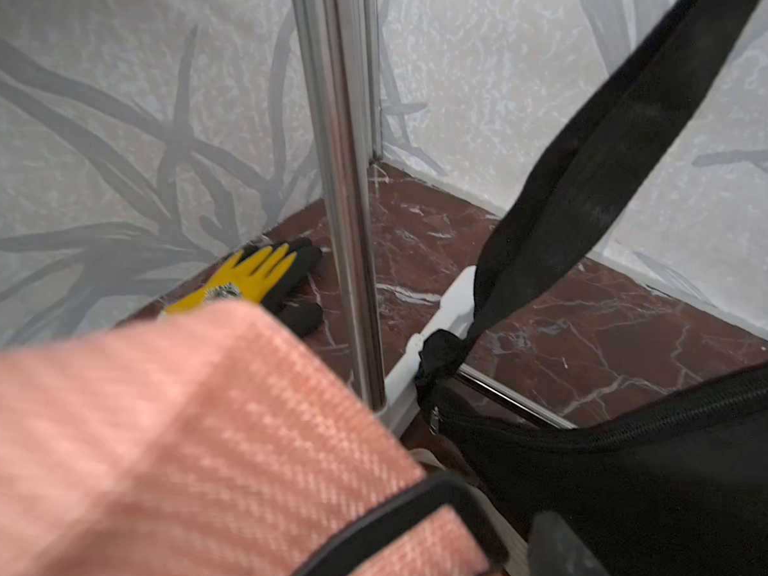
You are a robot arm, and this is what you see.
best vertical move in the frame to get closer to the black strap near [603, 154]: up
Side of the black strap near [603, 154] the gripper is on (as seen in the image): left
